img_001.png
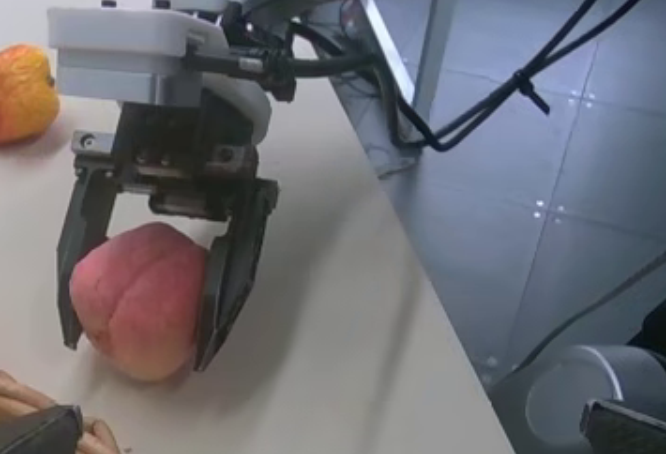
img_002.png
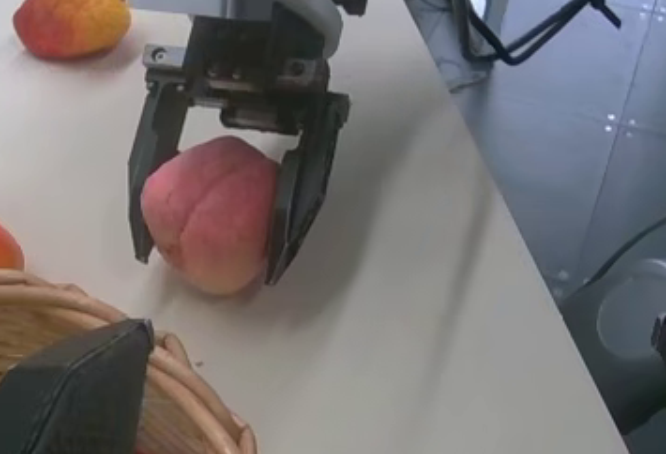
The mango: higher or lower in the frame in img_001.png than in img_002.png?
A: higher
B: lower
B
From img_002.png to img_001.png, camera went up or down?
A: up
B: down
A
